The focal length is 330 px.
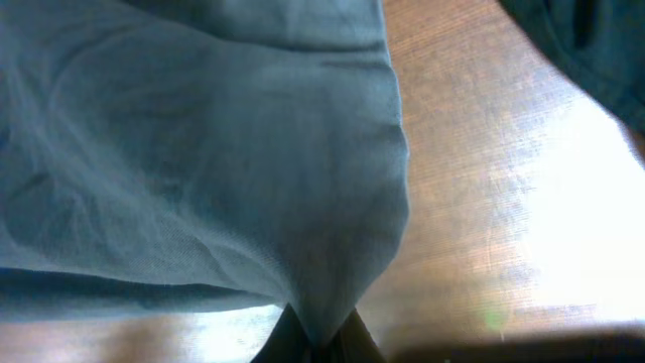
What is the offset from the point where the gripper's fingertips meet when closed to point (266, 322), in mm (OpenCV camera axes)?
(-46, 89, 191)

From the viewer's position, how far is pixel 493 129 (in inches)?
7.11

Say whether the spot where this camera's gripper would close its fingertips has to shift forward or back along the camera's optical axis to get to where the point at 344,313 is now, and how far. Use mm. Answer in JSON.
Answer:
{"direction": "back", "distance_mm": 23}

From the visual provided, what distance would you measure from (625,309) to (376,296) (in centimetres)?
15.0

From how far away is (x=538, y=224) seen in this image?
192 millimetres

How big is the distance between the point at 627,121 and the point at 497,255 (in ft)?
0.321

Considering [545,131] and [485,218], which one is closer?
[545,131]

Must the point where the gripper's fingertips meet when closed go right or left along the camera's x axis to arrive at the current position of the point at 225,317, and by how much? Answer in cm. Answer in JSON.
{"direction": "left", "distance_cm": 8.6}

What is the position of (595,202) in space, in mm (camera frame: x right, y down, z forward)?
(153, 12, 179)

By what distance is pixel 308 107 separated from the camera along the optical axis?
0.181 m

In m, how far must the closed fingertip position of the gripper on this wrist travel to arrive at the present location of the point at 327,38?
0.137

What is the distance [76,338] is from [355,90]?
0.438m

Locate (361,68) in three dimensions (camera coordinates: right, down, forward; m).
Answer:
(0.023, -0.062, 0.181)

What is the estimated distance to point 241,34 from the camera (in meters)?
0.180

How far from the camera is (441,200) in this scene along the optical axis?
20.3 cm

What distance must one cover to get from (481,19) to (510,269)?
0.492ft

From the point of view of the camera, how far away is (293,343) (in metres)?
0.060

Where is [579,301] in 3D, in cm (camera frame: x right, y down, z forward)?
(16.2, 7.6, 20.2)

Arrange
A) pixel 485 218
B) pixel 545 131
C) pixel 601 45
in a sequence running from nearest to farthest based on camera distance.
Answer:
pixel 601 45 < pixel 545 131 < pixel 485 218

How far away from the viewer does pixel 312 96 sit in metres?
0.180

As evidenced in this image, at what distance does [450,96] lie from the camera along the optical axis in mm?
181

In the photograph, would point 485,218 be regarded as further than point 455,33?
Yes

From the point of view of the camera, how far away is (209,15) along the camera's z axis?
18.3 centimetres

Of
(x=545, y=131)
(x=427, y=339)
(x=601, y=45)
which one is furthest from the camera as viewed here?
(x=427, y=339)

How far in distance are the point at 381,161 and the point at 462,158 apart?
4.7cm

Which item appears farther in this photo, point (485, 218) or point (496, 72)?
point (485, 218)

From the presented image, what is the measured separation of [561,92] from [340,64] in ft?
0.377
